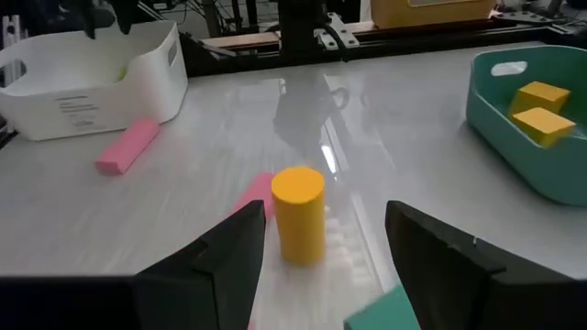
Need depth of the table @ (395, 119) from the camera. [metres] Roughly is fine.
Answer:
Looking through the camera, the table @ (395, 119) is about 0.32 meters away.
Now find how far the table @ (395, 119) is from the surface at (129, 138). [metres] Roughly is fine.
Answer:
The actual distance between the surface at (129, 138) and the table @ (395, 119) is close to 0.28 meters.
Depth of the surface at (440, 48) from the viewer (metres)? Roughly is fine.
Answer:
In camera coordinates, the surface at (440, 48) has a depth of 0.46 meters.
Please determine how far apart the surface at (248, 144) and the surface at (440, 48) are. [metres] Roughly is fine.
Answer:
The Euclidean distance from the surface at (248, 144) to the surface at (440, 48) measures 0.35 meters.
